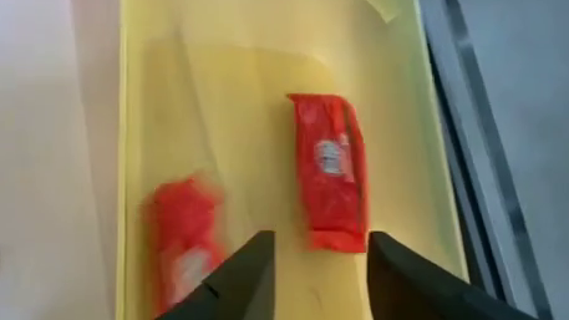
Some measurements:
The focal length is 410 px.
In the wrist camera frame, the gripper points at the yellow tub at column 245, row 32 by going up.
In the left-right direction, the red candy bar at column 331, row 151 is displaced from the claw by 0.9 cm right.
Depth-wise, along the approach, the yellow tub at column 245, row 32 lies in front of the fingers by 14.3 cm.
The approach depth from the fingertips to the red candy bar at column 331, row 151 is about 9.6 cm.
